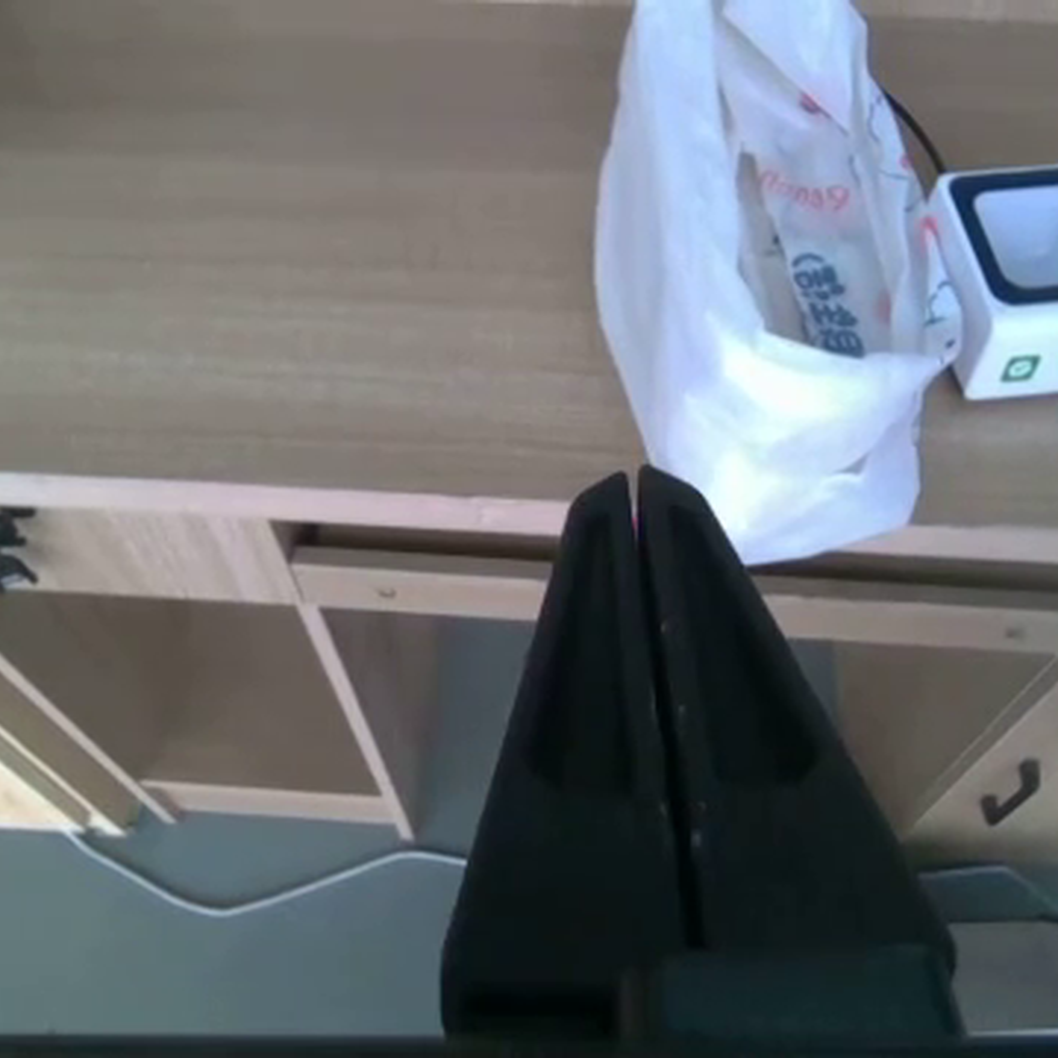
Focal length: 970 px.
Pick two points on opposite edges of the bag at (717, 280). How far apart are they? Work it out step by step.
Actual size ≈ 18.8 cm
Edges: (599, 318), (925, 215)
Size in the image = √((925 - 599)² + (318 - 215)²) = 342 px
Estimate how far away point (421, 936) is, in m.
1.020
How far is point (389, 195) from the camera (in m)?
0.603
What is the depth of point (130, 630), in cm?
93.3
